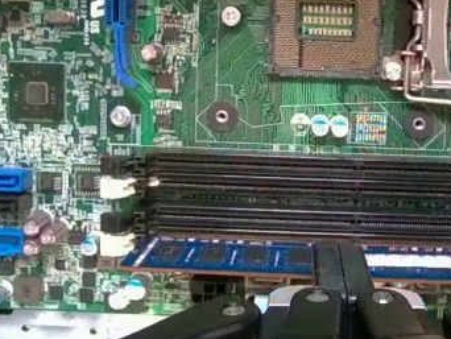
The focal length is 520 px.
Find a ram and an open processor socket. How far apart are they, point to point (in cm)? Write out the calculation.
Ram: pixel (234, 257), depth ≈ 18.3 cm
Open processor socket: pixel (327, 20), depth ≈ 19.4 cm
Offset across the image ≈ 9.1 cm
Depth offset = 19.4 − 18.3 = 1.1 cm
Total distance = √(offset across the image² + depth offset²) = √(9.1² + 1.1²) = 9.2 cm
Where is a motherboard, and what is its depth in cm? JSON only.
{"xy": [209, 40], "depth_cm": 19.7}
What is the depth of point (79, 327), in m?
0.218
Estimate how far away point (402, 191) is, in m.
0.196
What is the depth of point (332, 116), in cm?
19.8
